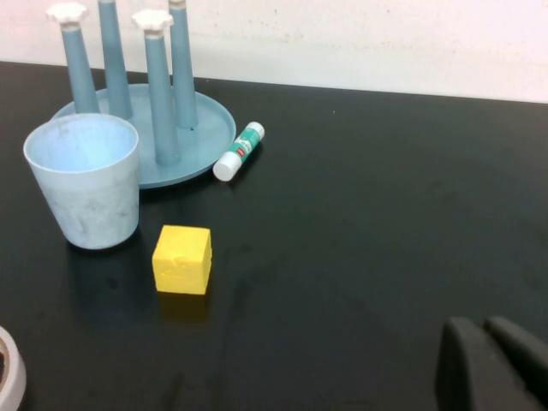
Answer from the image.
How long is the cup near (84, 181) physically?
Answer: 10.0cm.
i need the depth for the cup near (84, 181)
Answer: 34.3cm.
